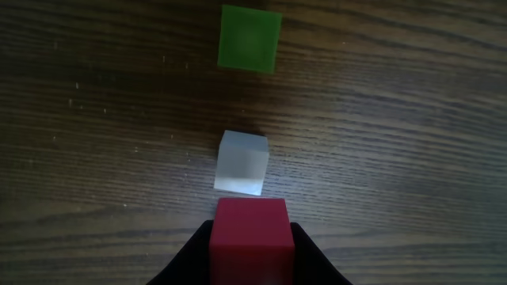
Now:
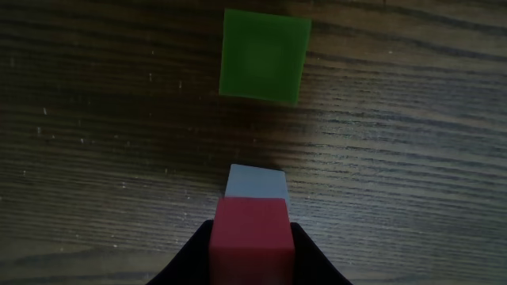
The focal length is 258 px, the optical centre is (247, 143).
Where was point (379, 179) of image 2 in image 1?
[341, 144]
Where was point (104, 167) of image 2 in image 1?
[121, 133]
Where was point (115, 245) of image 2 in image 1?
[125, 205]
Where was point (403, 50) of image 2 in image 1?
[353, 41]
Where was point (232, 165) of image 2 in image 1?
[225, 132]
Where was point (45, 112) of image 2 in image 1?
[77, 87]
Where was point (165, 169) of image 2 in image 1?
[171, 135]
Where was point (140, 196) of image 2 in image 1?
[149, 159]
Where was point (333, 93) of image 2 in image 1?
[303, 73]
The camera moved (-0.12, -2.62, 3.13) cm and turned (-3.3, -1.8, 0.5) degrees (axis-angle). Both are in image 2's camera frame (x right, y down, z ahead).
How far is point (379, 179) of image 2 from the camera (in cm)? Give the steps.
In image 1: (341, 144)
Lens distortion: small
With the camera's turn undone = (341, 144) rotated by (3.3, 1.8, -0.5) degrees = (350, 128)
Disparity in y = 128 − 179 = -51 px
Pixels from centre = 128 − 143 = -15 px
Depth = (focal length × move down − pixels from centre × move ahead) ÷ disparity = (258 × (-2.62) − (-15) × 3.13) ÷ (-51) = (-675.96 − (-46.95)) ÷ (-51) = -629.01 ÷ (-51) = 12.3 cm
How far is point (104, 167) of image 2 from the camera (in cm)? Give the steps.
In image 1: (121, 133)
Lens distortion: small
With the camera's turn undone = (121, 133) rotated by (3.3, 1.8, -0.5) degrees = (130, 119)
Disparity in y = 119 − 167 = -48 px
Pixels from centre = 119 − 143 = -24 px
Depth = (focal length × move down − pixels from centre × move ahead) ÷ disparity = (258 × (-2.62) − (-24) × 3.13) ÷ (-48) = (-675.96 − (-75.12)) ÷ (-48) = -600.84 ÷ (-48) = 12.5 cm
